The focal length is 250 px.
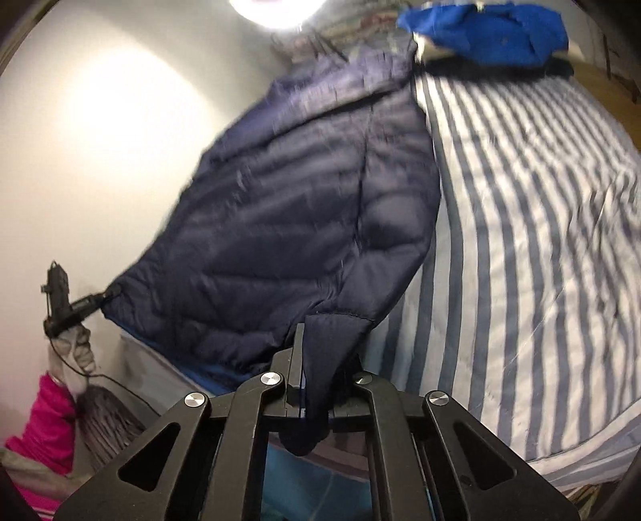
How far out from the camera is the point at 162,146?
0.56 meters

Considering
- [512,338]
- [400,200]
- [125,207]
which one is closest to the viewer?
[512,338]

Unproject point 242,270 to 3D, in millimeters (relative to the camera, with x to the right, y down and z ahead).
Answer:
(-70, 4, 230)

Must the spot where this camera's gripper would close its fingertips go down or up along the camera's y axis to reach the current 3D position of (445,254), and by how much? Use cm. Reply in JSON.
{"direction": "up", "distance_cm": 4.5}

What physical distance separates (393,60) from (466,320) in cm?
48.6

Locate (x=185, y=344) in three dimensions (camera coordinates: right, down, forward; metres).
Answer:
(-0.142, 0.086, 0.233)

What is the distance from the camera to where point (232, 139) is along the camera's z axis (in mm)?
550

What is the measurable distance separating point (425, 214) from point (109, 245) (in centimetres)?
65.7

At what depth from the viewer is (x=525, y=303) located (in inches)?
4.53

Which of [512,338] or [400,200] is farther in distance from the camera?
[400,200]

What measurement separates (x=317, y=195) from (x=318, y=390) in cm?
19.0

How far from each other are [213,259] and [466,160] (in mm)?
281

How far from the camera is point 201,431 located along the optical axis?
5.1cm

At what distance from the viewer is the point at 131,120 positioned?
17.86 inches

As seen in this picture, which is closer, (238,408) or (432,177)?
(238,408)

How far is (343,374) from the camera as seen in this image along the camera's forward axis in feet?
0.27

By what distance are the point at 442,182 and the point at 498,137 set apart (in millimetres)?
94

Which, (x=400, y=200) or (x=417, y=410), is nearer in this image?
(x=417, y=410)

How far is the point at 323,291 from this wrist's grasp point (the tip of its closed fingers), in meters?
0.06

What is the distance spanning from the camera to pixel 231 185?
15.07 inches

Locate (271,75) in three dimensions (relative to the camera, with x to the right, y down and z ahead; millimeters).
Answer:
(-207, -896, 899)

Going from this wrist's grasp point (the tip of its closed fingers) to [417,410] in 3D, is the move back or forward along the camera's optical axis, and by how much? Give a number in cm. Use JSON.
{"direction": "back", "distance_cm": 6.6}

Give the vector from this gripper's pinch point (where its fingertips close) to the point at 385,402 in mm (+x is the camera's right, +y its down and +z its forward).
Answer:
(20, 5, -65)

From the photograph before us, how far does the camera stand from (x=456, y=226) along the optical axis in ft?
0.55

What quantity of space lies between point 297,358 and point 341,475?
11.3 cm

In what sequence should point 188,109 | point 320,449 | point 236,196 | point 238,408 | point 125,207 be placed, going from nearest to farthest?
point 238,408, point 320,449, point 236,196, point 125,207, point 188,109

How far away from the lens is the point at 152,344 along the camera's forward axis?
255 mm
